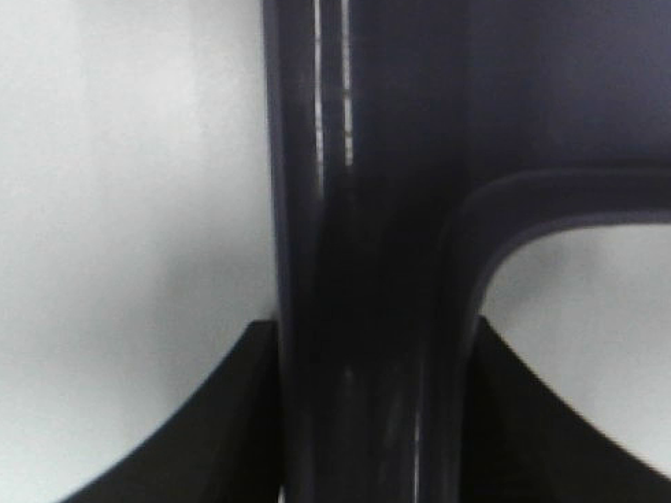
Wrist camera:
How far is the spot at <225, 370> from where the picture was taken? A rough figure will do.
=> 10 centimetres
Please give distance of the spot at <529, 473> from the spot at <158, 432>. A rough figure will do.
=> 4 centimetres
Distance of the spot at <225, 370> relative to the spot at <489, 485>? A rough figure will do.
=> 4 centimetres
Check if the spot at <552, 259> is closer to camera than the spot at <529, 473>.
=> no
Which of the two, the spot at <501, 318> or the spot at <489, 485>, is further from the camera?
=> the spot at <501, 318>
